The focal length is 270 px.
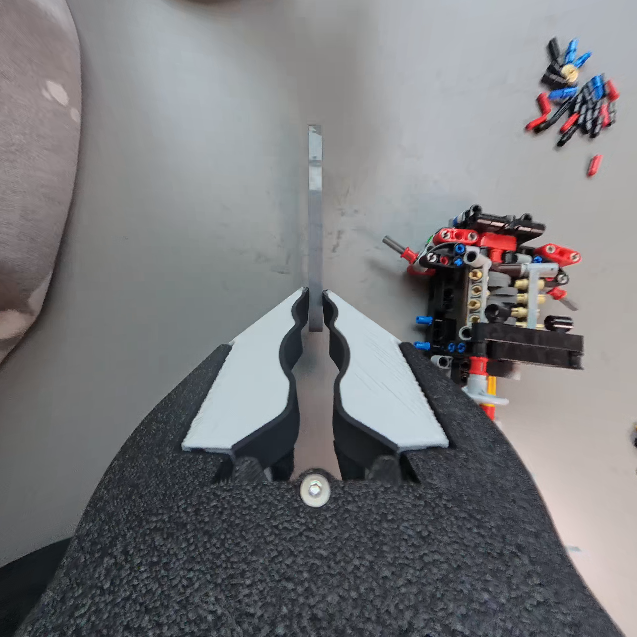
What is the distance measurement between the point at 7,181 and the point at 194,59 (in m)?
0.13

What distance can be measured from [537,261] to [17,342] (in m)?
0.30

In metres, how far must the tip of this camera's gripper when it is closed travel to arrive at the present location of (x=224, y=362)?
0.08

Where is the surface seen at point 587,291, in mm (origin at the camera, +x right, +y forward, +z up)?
(188, 187, 19)

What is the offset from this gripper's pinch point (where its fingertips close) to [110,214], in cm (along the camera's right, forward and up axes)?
(-12.4, 0.7, 4.8)

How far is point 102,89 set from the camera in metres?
0.17

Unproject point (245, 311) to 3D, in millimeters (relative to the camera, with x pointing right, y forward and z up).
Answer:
(-44, 162, 4)

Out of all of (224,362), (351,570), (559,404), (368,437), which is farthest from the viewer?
(559,404)

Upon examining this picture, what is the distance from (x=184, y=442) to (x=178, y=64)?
23.0 centimetres

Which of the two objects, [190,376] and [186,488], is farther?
[190,376]

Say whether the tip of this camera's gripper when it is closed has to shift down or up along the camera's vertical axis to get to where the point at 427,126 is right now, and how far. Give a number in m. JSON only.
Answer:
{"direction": "up", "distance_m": 0.119}

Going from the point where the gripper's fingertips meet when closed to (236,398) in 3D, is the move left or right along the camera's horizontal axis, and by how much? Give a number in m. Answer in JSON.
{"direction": "left", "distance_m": 0.023}

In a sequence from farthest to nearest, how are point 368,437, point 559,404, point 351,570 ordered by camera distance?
point 559,404 > point 368,437 > point 351,570

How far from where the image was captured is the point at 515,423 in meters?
0.17

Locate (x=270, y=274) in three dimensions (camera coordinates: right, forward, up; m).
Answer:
(-0.030, 0.166, 0.028)

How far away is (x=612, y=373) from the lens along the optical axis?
0.597 ft

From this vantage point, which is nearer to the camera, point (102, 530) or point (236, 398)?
point (102, 530)

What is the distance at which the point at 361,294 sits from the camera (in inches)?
6.73

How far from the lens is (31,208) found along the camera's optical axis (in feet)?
0.46

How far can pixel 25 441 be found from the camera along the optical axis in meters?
0.14

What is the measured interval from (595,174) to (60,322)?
0.37 m

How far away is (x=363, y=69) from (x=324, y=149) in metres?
0.07

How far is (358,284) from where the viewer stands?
0.562 feet

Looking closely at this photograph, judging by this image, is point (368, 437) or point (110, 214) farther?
point (110, 214)

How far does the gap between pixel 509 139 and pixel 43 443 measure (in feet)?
1.15

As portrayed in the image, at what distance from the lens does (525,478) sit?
0.189 feet

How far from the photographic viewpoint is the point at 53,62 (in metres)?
0.15
